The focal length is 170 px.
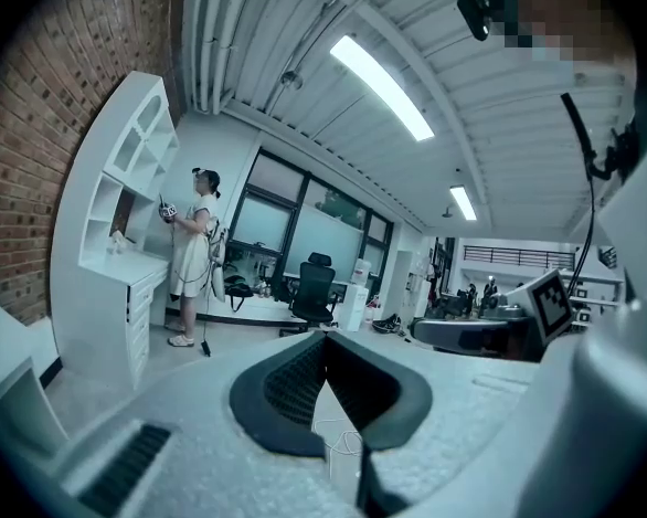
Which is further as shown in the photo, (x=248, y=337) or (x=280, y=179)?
(x=280, y=179)

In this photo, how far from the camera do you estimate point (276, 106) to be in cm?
170.6

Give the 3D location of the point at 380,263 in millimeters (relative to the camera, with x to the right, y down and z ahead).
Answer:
(1497, 125, 4239)

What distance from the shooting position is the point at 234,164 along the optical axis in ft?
6.150

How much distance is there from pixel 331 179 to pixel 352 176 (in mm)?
402

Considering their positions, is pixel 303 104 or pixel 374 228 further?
pixel 374 228

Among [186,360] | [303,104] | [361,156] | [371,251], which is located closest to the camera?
[186,360]

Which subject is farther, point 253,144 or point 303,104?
point 253,144

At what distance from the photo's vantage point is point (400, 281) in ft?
12.484

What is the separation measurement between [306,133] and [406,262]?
3482 mm

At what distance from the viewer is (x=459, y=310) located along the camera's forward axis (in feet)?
12.268

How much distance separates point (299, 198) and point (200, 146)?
1723 mm

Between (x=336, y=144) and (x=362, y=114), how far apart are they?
0.766m

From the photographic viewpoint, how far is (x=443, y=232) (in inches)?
163.86

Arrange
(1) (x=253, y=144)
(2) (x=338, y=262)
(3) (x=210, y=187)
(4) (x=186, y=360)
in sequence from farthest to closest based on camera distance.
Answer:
(2) (x=338, y=262) > (1) (x=253, y=144) > (3) (x=210, y=187) > (4) (x=186, y=360)

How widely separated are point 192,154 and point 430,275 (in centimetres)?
609.6

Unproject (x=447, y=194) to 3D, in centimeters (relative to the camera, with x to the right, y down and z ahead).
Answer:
(244.4, -123.2, 266.5)

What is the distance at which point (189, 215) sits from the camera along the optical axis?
121.4cm

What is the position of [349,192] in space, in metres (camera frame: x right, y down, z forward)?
(0.550, -1.401, 3.319)

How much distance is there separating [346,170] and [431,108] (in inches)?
69.42

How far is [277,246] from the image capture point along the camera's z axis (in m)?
2.709

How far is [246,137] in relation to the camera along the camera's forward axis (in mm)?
1890

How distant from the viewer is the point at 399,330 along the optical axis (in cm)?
336.3
